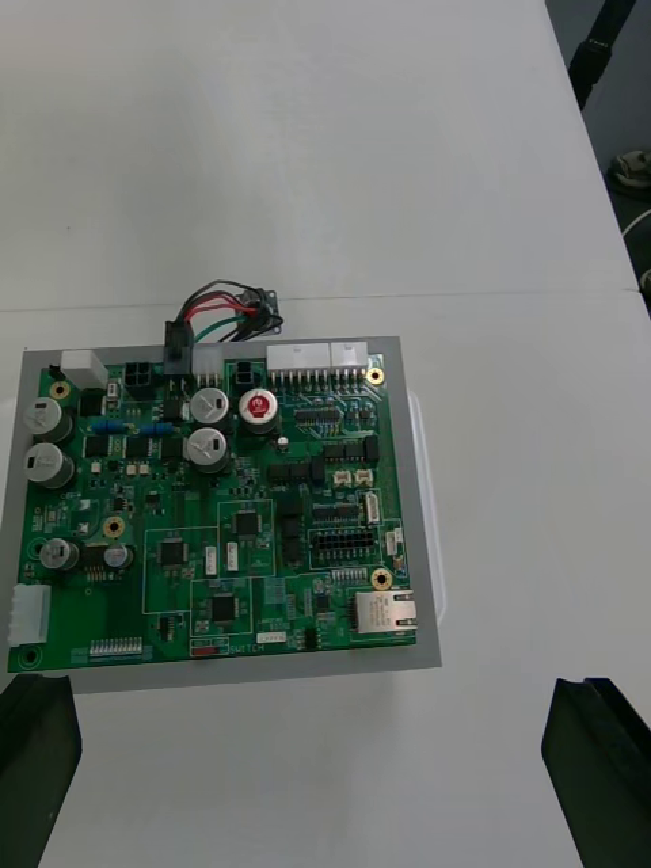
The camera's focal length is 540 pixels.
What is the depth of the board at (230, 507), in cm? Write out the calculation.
True size ≈ 17.4 cm
Edge pixels: (25, 521), (399, 496)
Size in the image = √((399 − 25)² + (521 − 496)²) = 375 px
Depth = focal length × true size ÷ size in the image = 540 × 17.4 ÷ 375 = 25.1 cm
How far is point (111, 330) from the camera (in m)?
0.433
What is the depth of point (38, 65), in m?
0.542
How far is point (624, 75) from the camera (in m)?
1.628
